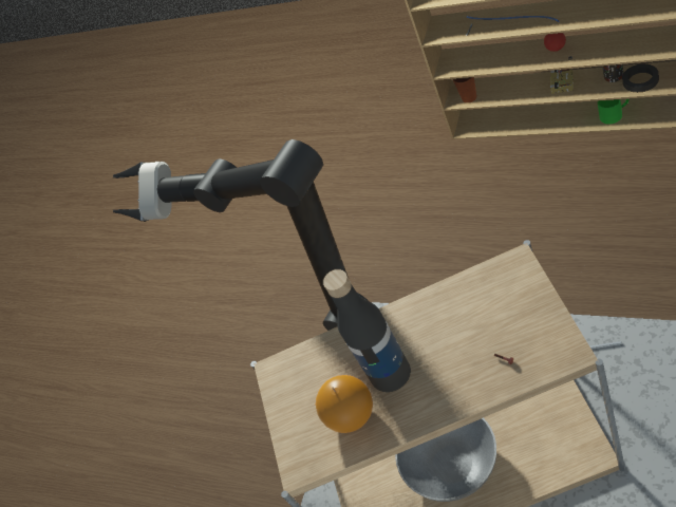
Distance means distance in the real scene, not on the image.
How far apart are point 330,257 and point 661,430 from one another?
0.595 metres

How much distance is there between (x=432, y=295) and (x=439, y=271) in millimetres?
1569

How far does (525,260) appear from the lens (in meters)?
1.211

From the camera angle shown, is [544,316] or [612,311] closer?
[544,316]

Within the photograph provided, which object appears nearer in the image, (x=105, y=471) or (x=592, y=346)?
(x=592, y=346)

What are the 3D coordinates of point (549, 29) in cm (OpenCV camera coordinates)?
(66.5, -70.6, 263.7)

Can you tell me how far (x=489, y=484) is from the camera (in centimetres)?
136.0

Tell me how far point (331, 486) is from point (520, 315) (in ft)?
1.723

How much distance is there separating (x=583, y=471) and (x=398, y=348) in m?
0.425

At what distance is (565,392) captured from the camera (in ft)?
4.637

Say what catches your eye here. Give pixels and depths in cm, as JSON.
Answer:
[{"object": "bottle", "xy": [368, 335], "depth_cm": 105.0}, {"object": "bowl", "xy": [450, 463], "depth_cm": 140.0}]

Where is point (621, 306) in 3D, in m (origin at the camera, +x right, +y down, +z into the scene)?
(0.836, 0.157, 2.483)

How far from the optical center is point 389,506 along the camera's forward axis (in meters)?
1.394

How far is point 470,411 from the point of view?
1.096 m

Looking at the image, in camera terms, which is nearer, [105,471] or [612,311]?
[612,311]

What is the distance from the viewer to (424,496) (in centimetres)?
132.8

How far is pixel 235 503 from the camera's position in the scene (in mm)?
2515

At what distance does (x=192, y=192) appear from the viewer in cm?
144.5
